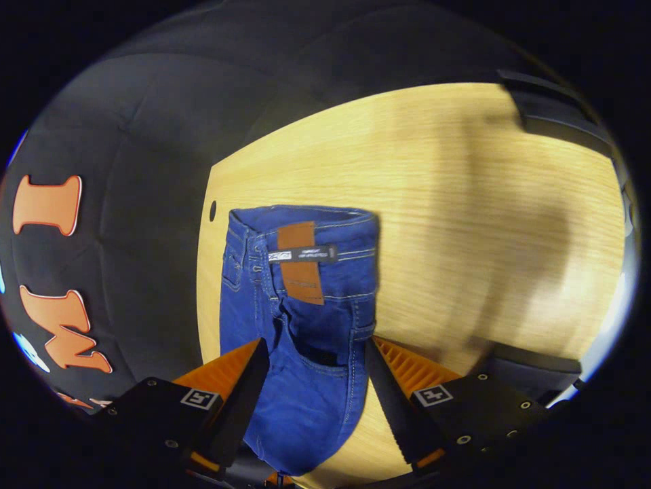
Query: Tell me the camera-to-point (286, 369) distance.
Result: About 0.181 metres from the camera.
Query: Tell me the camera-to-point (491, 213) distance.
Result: About 0.092 metres from the camera.
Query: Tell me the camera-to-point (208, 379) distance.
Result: About 0.077 metres from the camera.
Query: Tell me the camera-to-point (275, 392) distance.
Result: About 0.192 metres from the camera.
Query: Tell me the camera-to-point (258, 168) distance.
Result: About 0.294 metres from the camera.
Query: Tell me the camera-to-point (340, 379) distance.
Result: About 0.136 metres from the camera.
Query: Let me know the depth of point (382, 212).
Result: Somewhere near 0.144 metres.
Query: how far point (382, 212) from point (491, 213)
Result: They're about 0.074 metres apart.
